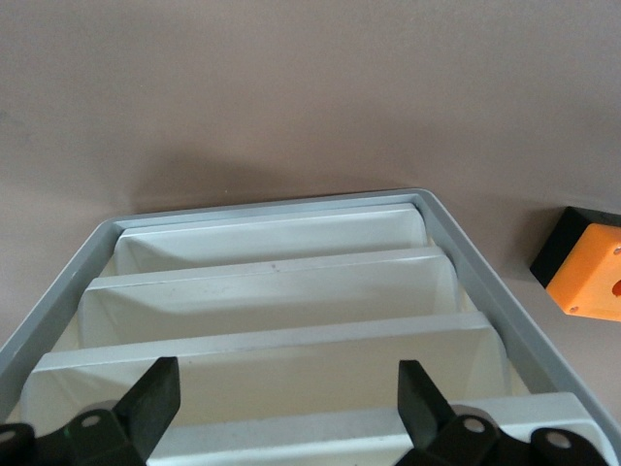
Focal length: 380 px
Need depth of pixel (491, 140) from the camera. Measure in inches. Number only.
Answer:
12.2
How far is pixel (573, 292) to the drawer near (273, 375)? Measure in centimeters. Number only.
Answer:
28.3
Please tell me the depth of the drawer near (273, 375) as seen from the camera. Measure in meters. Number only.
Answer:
0.210
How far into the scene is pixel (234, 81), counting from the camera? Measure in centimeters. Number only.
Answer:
28.0
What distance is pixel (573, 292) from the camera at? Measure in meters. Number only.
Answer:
0.331
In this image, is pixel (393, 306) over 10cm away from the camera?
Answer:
Yes.
